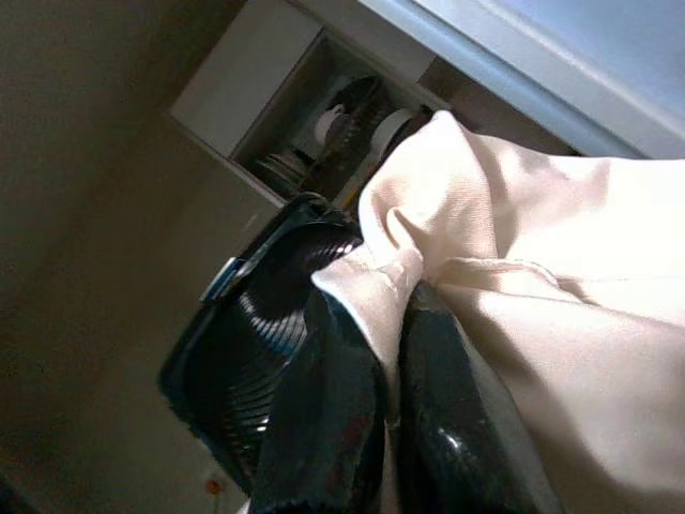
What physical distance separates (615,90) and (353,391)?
29.4cm

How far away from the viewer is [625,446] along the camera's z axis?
0.244 ft

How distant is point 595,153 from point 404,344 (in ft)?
1.039

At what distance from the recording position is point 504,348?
3.24 inches

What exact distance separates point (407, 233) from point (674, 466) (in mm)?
62

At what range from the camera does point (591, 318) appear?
0.270 feet

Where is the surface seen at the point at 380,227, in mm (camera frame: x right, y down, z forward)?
(9, -6, 95)

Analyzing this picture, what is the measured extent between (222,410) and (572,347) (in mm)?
823

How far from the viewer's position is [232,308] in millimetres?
810

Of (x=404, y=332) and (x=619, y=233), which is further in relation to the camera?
(x=619, y=233)

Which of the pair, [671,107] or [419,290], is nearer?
[419,290]

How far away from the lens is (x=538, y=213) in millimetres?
114

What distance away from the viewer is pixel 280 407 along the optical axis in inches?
2.44

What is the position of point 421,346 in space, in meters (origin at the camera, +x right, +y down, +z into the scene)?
(0.012, 0.014, 0.066)

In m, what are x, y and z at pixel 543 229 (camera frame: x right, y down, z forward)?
(0.054, -0.006, 0.114)

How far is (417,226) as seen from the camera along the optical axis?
0.321ft

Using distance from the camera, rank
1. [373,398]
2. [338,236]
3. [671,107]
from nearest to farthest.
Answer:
[373,398]
[671,107]
[338,236]

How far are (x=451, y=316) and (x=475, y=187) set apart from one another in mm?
42

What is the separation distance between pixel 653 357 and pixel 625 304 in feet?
0.084

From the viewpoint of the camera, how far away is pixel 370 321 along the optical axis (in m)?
0.069

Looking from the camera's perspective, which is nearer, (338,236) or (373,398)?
(373,398)

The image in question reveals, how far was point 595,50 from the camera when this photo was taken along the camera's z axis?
10.06 inches

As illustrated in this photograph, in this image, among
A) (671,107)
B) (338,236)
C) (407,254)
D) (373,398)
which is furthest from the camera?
(338,236)
